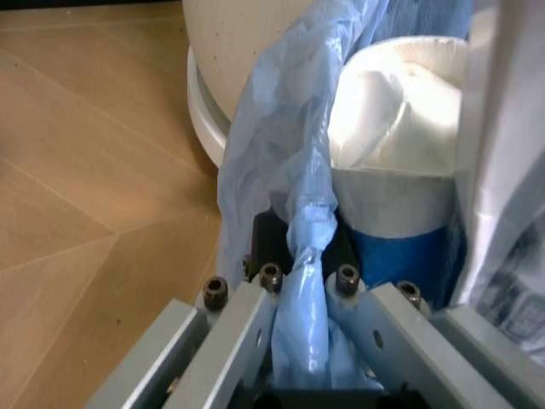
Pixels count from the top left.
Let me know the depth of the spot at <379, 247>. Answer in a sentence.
The spot at <379, 247> lies at roughly 0.115 m from the camera.
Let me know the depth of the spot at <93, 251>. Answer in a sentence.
The spot at <93, 251> lies at roughly 0.422 m from the camera.
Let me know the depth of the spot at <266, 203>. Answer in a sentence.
The spot at <266, 203> lies at roughly 0.131 m from the camera.
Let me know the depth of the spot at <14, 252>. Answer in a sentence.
The spot at <14, 252> lies at roughly 0.400 m from the camera.
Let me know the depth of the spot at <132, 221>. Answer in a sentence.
The spot at <132, 221> lies at roughly 0.453 m from the camera.
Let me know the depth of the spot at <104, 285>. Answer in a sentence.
The spot at <104, 285> lies at roughly 0.408 m from the camera.
